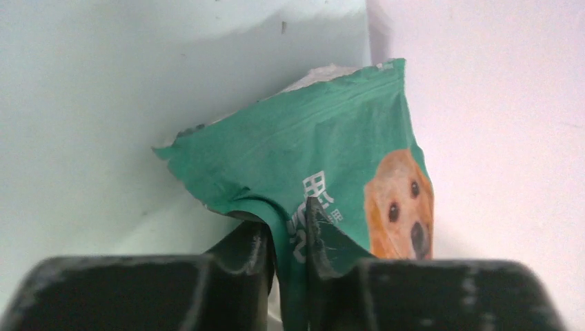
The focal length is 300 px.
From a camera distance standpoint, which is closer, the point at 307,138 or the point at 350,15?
the point at 307,138

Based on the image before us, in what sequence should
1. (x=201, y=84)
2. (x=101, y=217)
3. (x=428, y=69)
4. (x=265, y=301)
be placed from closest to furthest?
(x=265, y=301)
(x=101, y=217)
(x=201, y=84)
(x=428, y=69)

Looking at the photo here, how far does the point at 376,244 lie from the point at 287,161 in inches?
3.27

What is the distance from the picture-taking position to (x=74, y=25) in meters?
0.085

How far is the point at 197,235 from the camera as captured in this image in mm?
144

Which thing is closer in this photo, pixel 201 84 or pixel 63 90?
pixel 63 90

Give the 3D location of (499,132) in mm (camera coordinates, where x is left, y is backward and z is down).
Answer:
(-195, -280, -32)

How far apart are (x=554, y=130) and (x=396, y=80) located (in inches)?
6.67

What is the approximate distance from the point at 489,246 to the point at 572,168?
0.178m

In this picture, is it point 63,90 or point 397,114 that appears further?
point 397,114

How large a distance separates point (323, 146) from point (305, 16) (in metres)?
0.085

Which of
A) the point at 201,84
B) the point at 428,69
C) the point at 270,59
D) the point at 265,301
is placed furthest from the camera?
the point at 428,69

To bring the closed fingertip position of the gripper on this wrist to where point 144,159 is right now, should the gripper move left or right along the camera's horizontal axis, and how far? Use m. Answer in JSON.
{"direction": "left", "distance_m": 0.055}

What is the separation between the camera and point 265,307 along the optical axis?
0.076 metres

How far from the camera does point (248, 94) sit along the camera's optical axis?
0.495ft

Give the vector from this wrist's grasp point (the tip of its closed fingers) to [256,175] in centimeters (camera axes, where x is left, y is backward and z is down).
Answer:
(1.3, 3.7, -1.5)

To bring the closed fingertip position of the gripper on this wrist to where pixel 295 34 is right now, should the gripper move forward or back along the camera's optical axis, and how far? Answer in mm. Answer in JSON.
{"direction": "forward", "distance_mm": 22}

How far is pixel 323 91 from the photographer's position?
0.148m

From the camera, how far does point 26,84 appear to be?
0.079 metres

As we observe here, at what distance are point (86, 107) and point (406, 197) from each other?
18.0 centimetres

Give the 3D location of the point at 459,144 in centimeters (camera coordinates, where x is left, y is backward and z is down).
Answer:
(-17.4, -31.3, -2.3)

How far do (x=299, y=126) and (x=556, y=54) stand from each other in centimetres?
21.6

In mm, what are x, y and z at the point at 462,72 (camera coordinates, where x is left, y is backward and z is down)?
(-147, -257, -81)

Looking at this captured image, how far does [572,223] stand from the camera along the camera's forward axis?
316mm

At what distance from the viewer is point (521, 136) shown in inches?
10.72

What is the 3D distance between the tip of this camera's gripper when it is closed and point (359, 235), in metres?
0.043

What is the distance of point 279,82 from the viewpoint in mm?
170
